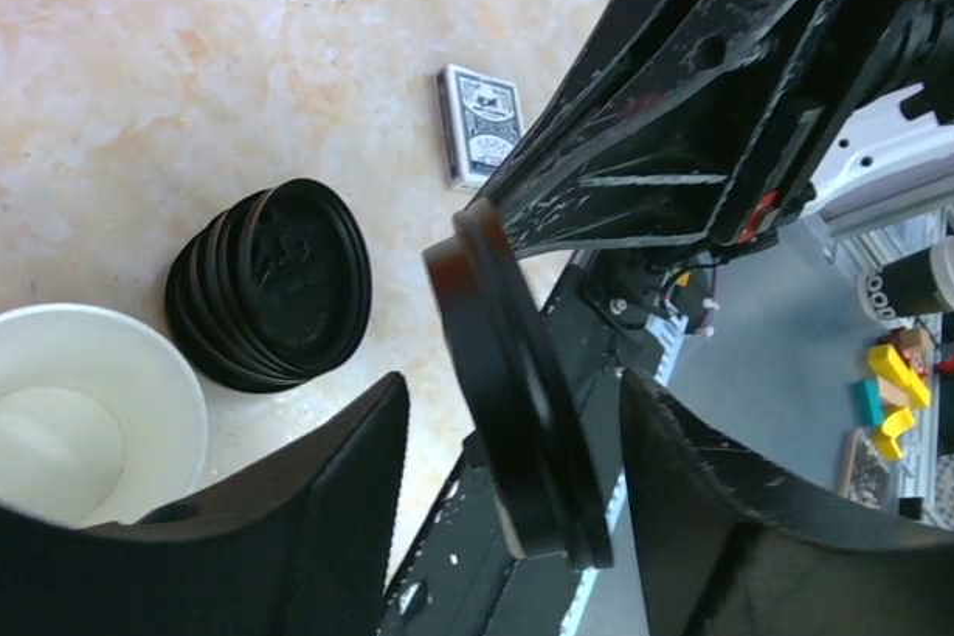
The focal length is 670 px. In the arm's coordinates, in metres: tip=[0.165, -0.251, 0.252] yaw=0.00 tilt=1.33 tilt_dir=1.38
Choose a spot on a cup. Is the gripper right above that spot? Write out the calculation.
Cup: at (48, 424)
Spot straight below the gripper: (220, 489)
Gap right in the picture ≈ -0.077 m
Gap up in the picture ≈ 0.022 m
Picture right, in the arm's axes = (cos(yaw), sin(yaw)) = (cos(0.00), sin(0.00)) = (1.000, 0.000)
Picture up, in the arm's axes = (-sin(yaw), cos(yaw)) = (0.000, 1.000)
Move = gap right × picture right + gap up × picture up = -0.077 × (1.000, 0.000) + 0.022 × (0.000, 1.000) = (-0.077, 0.022) m
New position = tip + move = (0.165, -0.251) + (-0.077, 0.022) = (0.088, -0.229) m
Length of the move = √((-0.077)² + 0.022²) = 0.080 m
Lined up (within 0.02 m)? 0.080 ≥ 0.02, so no
